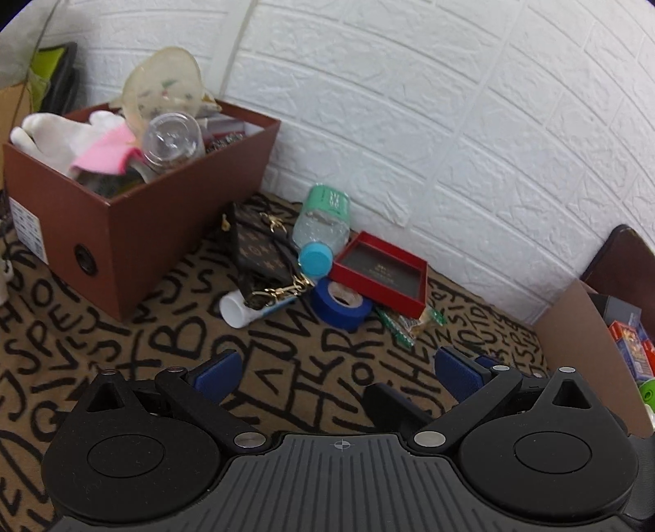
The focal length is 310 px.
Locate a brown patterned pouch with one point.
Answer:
(258, 249)

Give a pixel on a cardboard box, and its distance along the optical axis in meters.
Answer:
(594, 348), 0.290 meters

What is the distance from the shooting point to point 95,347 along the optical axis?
174mm

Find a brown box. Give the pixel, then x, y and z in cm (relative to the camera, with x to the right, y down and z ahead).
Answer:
(164, 212), at (-12.7, -4.7, 19.1)

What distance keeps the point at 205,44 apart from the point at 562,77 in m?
0.508

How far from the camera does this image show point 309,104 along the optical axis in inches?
14.19

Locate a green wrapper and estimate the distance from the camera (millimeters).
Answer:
(403, 327), 301 millimeters

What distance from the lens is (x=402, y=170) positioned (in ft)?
1.280

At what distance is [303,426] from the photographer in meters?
0.194

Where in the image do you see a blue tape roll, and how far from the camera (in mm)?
[342,304], 283 mm

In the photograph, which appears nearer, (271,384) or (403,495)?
(403,495)

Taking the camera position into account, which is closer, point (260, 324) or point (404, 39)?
point (260, 324)

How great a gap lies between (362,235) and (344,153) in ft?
0.383

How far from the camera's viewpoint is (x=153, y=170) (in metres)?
0.191

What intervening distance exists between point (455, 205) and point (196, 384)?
1.314 ft

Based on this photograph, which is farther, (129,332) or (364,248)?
(364,248)

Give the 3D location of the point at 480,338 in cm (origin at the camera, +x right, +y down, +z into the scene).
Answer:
(18.1, 7.8, 35.6)

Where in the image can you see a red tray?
(381, 273)

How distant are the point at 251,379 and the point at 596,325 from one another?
0.423 m

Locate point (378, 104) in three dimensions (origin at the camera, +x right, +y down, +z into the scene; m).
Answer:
(0.051, -0.223, 0.347)

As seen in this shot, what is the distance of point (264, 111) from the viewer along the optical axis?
1.224ft

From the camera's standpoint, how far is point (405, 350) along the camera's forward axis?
0.957 ft

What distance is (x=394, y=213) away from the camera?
424 mm
